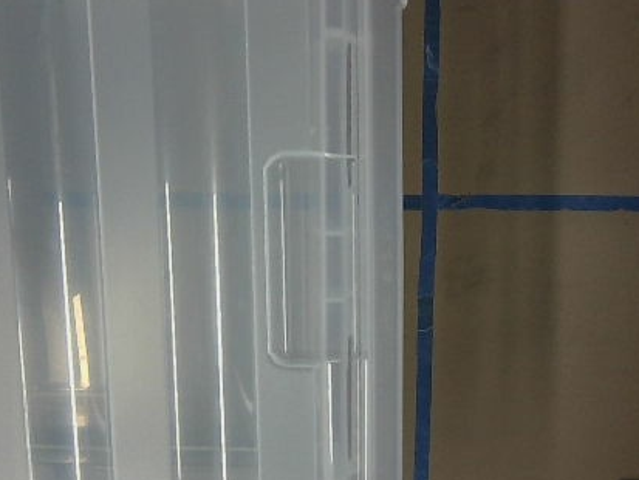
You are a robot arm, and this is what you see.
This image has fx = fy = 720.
(1) Is pixel (104,110) nearer than 80 centimeters to the camera or not?
Solution: yep
(2) Give the depth of pixel (13,321) relative to the camera. In cm, please. Roughly is fine.
Solution: 43 centimeters
(3) distance from pixel (537,395) to pixel (104,110), in cm? Roughly is fine.
Solution: 32 centimeters
(4) I'd like to know the distance between pixel (502,85) and pixel (13,321). In cm, please. Roughly is fine.
Solution: 33 centimeters
(5) How much distance separates the camera from pixel (537,395), in cm? Roughly is fine.
Solution: 47 centimeters
